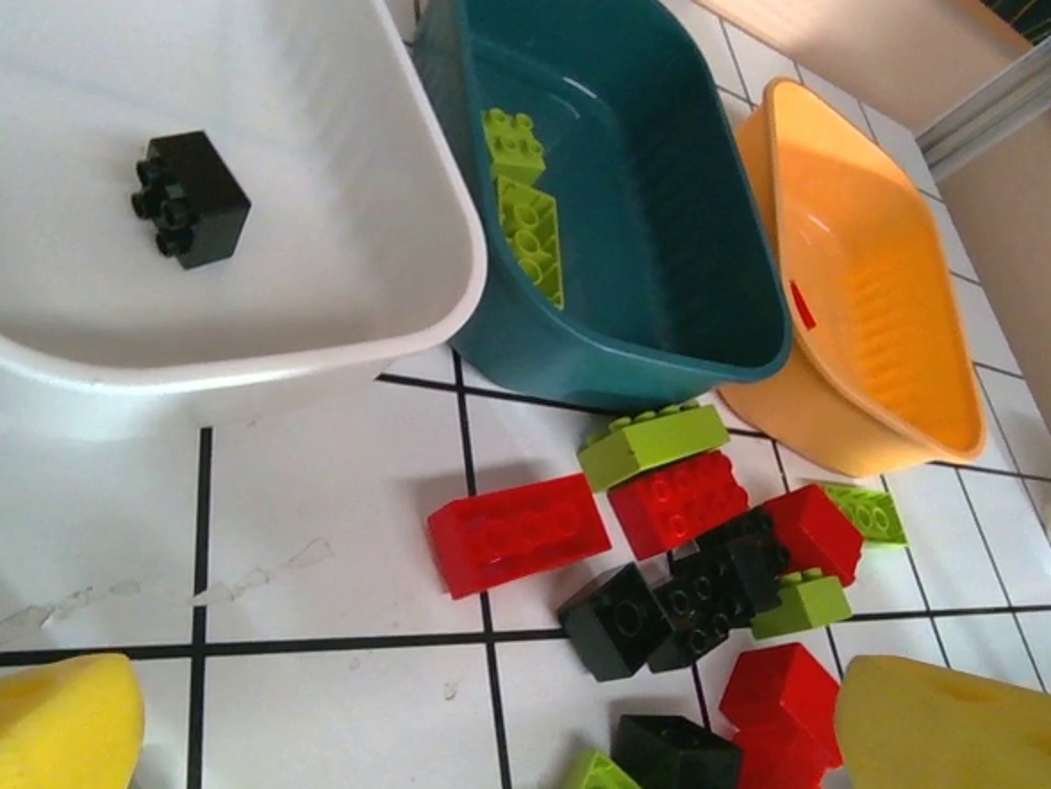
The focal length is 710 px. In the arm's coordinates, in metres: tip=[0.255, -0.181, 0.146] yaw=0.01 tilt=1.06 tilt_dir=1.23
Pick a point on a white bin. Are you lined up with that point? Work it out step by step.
White bin: at (49, 298)
Spot straight below the gripper: (226, 750)
Offset right in the picture ≈ -0.078 m
Offset up in the picture ≈ 0.126 m
Picture right, in the arm's axes = (cos(yaw), sin(yaw)) = (cos(0.01), sin(0.01)) = (1.000, 0.010)
Picture up, in the arm's axes = (-sin(yaw), cos(yaw)) = (-0.010, 1.000)
Move = offset right · picture right + offset up · picture up = -0.078 · (1.000, 0.010) + 0.126 · (-0.010, 1.000) = (-0.079, 0.125) m
New position = tip + move = (0.255, -0.181) + (-0.079, 0.125) = (0.176, -0.056) m
Length of the move = √((-0.079)² + 0.125²) = 0.148 m
Lined up (within 0.02 m)? 0.148 ≥ 0.02, so no
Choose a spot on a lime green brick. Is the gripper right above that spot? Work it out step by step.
Lime green brick: at (866, 507)
Spot straight below the gripper: (226, 750)
Offset right in the picture ≈ 0.325 m
Offset up in the picture ≈ 0.137 m
Picture right, in the arm's axes = (cos(yaw), sin(yaw)) = (cos(0.01), sin(0.01)) = (1.000, 0.010)
Picture up, in the arm's axes = (-sin(yaw), cos(yaw)) = (-0.010, 1.000)
Move = offset right · picture right + offset up · picture up = 0.325 · (1.000, 0.010) + 0.137 · (-0.010, 1.000) = (0.324, 0.140) m
New position = tip + move = (0.255, -0.181) + (0.324, 0.140) = (0.579, -0.041) m
Length of the move = √(0.324² + 0.140²) = 0.353 m
Lined up (within 0.02 m)? 0.353 ≥ 0.02, so no
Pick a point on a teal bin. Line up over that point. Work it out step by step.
Teal bin: at (671, 313)
Spot straight below the gripper: (226, 750)
Offset right in the picture ≈ 0.188 m
Offset up in the picture ≈ 0.218 m
Picture right, in the arm's axes = (cos(yaw), sin(yaw)) = (cos(0.01), sin(0.01)) = (1.000, 0.010)
Picture up, in the arm's axes = (-sin(yaw), cos(yaw)) = (-0.010, 1.000)
Move = offset right · picture right + offset up · picture up = 0.188 · (1.000, 0.010) + 0.218 · (-0.010, 1.000) = (0.186, 0.220) m
New position = tip + move = (0.255, -0.181) + (0.186, 0.220) = (0.441, 0.039) m
Length of the move = √(0.186² + 0.220²) = 0.288 m
Lined up to begin with (within 0.02 m)? 0.288 ≥ 0.02, so no
